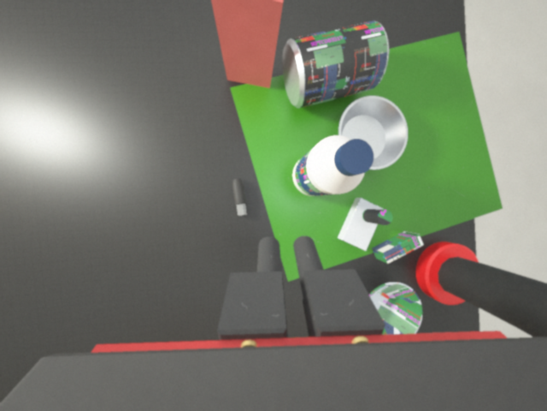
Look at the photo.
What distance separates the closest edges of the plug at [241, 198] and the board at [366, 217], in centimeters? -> 13.7 centimeters
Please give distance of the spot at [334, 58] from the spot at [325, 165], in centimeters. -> 12.8 centimeters
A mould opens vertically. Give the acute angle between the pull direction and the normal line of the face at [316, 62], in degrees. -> 15 deg
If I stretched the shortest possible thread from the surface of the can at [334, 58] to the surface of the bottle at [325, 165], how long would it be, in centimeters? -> 5.7 centimeters
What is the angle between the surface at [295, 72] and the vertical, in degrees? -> 1 deg
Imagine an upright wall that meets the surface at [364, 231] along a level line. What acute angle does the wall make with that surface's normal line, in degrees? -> 0 deg
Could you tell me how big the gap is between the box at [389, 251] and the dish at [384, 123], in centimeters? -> 10.4 centimeters
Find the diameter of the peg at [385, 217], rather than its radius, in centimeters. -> 1.9 centimeters
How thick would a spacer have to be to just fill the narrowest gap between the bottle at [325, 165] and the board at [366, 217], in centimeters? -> 4.2 centimeters
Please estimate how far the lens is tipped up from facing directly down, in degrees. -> 6 deg
